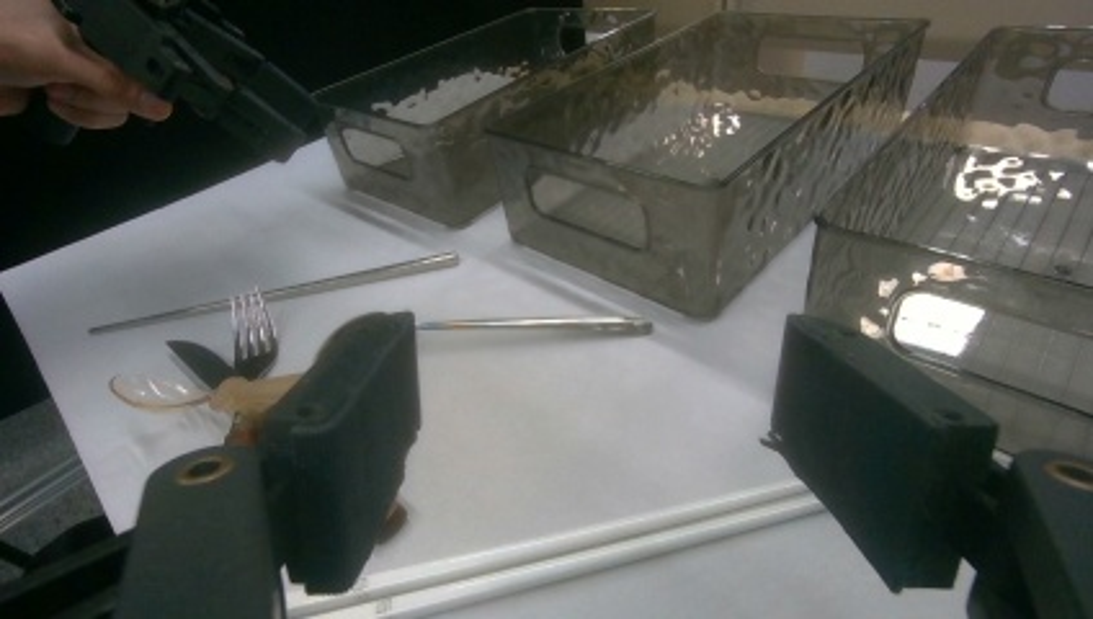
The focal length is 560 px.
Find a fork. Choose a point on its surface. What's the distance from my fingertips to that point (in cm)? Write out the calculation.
Where the fingertips would meet: pixel (590, 342), depth ≈ 11.2 cm
Fork: pixel (251, 323), depth ≈ 33.3 cm
Ahead = object depth − fingertip depth = 33.3 − 11.2 = 22.1 cm
Right of the fingertips ≈ -18.4 cm
Down from the fingertips ≈ 0.2 cm
Straight-line distance = √(ahead² + right² + down²) = √(22.1² + (-18.4)² + 0.2²) = 28.8 cm
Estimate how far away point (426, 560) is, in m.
0.207
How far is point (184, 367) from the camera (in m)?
0.316
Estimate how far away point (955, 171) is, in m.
0.351
